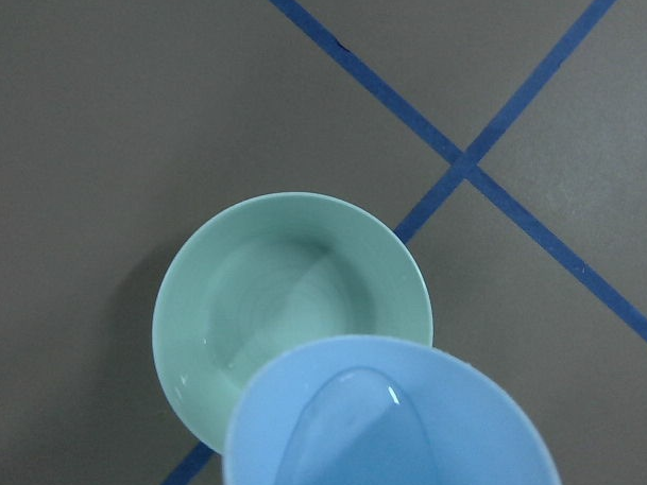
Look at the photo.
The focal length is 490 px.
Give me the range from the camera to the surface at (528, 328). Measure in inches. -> 10.4 in.
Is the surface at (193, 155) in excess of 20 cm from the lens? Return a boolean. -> True
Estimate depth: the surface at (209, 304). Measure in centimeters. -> 24.5 cm.
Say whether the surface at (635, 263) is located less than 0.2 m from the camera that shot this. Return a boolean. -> False
